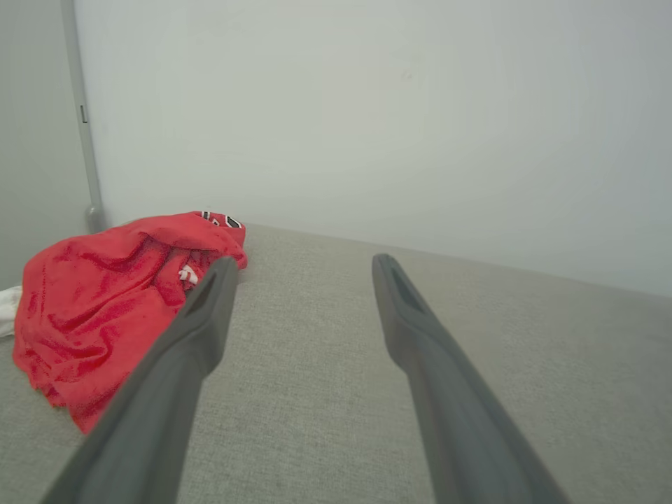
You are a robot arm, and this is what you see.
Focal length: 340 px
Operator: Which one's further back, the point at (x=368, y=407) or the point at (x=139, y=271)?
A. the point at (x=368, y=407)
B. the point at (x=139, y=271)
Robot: B. the point at (x=139, y=271)
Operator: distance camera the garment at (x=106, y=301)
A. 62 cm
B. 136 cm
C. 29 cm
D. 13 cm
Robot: C. 29 cm
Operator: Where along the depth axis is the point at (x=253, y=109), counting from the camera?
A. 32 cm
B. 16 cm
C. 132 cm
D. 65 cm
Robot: D. 65 cm
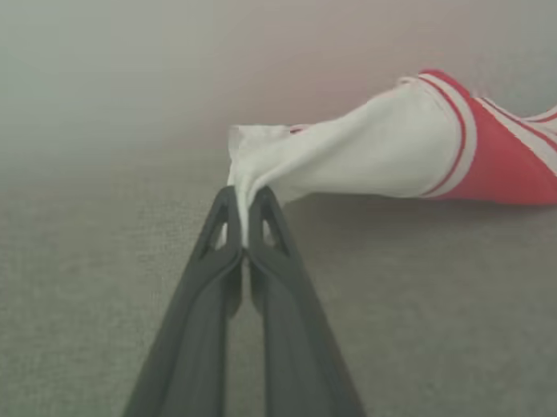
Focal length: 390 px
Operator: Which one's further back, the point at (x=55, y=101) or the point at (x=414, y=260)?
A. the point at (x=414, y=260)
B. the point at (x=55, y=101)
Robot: B. the point at (x=55, y=101)
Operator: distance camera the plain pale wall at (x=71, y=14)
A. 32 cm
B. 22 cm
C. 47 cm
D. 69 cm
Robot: A. 32 cm
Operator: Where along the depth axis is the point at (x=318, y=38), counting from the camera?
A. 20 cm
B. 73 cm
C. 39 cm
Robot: C. 39 cm
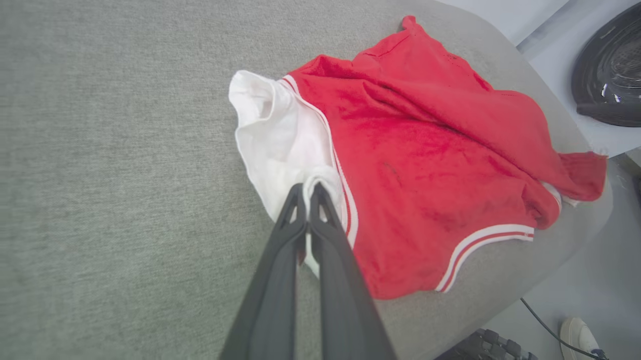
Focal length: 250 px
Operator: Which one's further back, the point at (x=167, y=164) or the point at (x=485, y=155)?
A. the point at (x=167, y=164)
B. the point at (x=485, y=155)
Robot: B. the point at (x=485, y=155)
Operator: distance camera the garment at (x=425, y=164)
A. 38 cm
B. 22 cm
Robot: B. 22 cm
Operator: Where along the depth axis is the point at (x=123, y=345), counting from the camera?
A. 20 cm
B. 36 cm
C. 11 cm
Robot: C. 11 cm
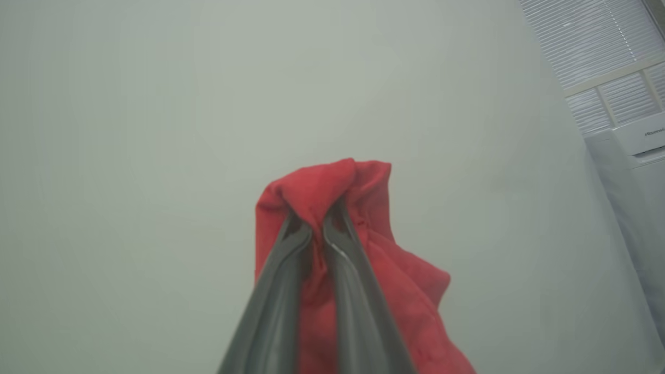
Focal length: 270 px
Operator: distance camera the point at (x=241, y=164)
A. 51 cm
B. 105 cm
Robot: A. 51 cm
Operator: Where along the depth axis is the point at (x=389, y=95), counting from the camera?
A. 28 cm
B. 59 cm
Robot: B. 59 cm
